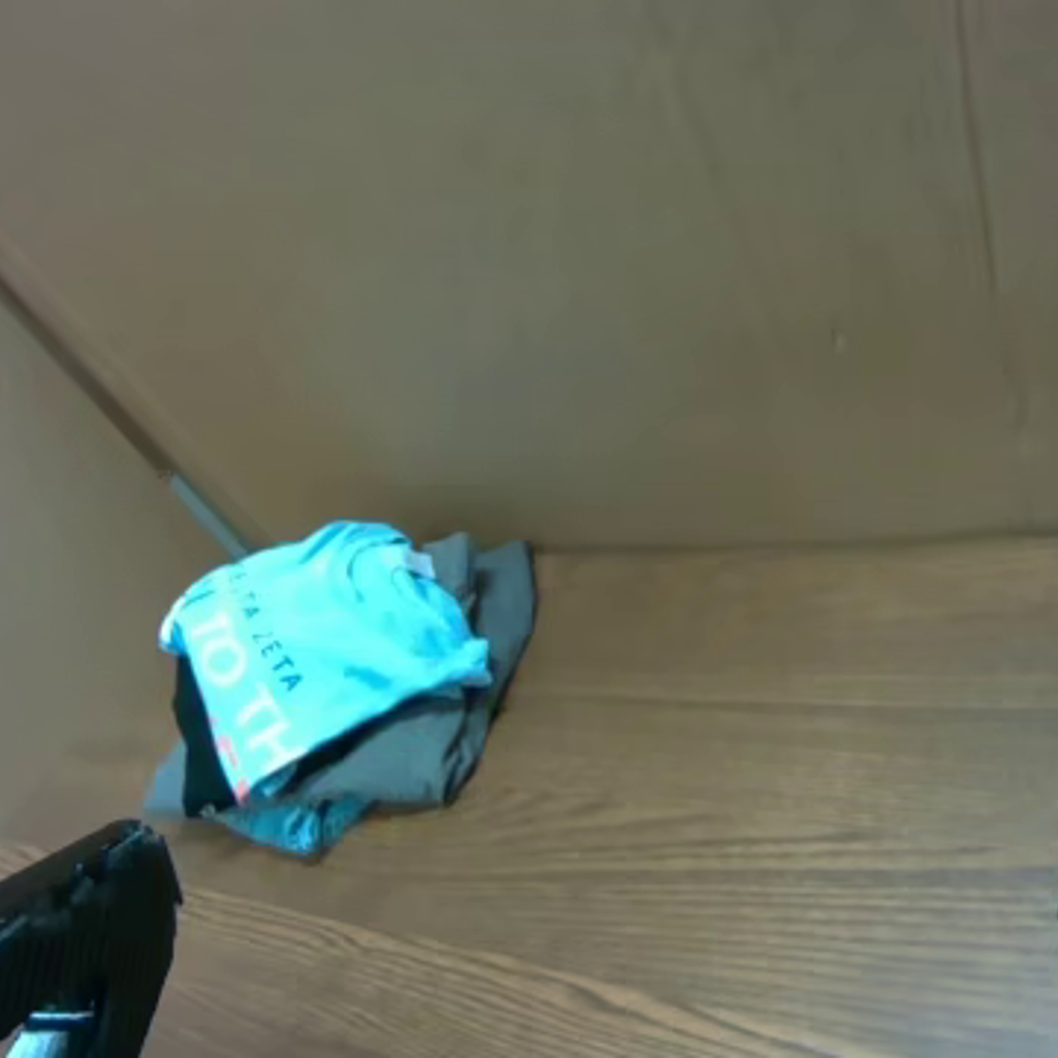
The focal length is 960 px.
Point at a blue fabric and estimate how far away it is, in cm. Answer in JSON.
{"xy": [321, 633], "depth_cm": 73.6}
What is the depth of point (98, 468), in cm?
103.5
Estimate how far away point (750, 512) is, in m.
0.78
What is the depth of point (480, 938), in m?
0.62
